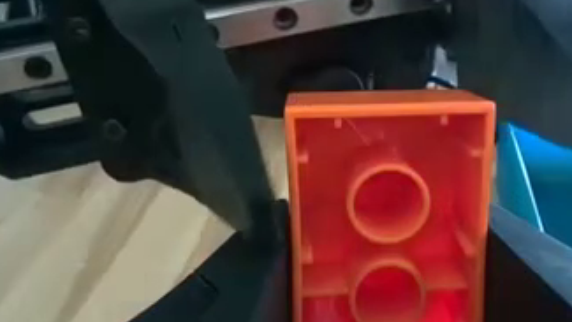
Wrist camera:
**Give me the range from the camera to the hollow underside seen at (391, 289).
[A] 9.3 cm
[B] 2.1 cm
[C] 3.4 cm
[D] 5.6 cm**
[A]

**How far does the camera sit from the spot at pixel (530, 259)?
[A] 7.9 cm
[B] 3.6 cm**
[A]

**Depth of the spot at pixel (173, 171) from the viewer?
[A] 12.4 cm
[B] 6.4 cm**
[A]

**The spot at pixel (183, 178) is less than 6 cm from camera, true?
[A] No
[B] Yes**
[A]

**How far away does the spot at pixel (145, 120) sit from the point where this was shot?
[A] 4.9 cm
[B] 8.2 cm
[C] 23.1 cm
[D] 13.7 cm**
[D]

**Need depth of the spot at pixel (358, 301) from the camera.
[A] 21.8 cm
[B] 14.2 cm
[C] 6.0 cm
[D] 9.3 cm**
[D]

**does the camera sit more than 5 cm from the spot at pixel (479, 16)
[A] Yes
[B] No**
[A]

